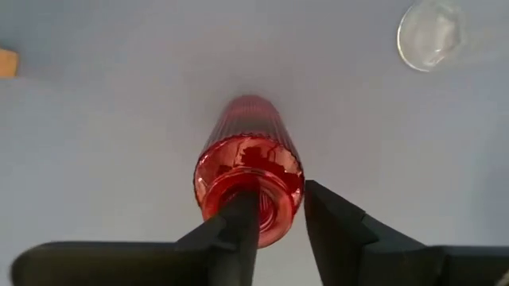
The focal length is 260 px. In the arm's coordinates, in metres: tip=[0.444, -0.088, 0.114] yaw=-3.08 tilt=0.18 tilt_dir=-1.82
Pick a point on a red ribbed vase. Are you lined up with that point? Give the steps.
Red ribbed vase: at (248, 187)
Where the gripper would land: (280, 190)
Error right in the picture: about -0.014 m
Error up in the picture: about 0.006 m
Picture right, in the arm's axes = (cos(yaw), sin(yaw)) = (cos(-3.08), sin(-3.08)) = (-0.998, -0.062)
Picture up, in the arm's axes = (-sin(yaw), cos(yaw)) = (0.062, -0.998)
Move = error right * picture right + error up * picture up = -0.014 * (-0.998, -0.062) + 0.006 * (0.062, -0.998) = (0.014, -0.005) m
New position = tip + move = (0.444, -0.088) + (0.014, -0.005) = (0.458, -0.093) m
Length of the move = sqrt(0.014^2 + (-0.005)^2) = 0.015 m
Lined up (within 0.02 m)? 0.015 < 0.02, so yes
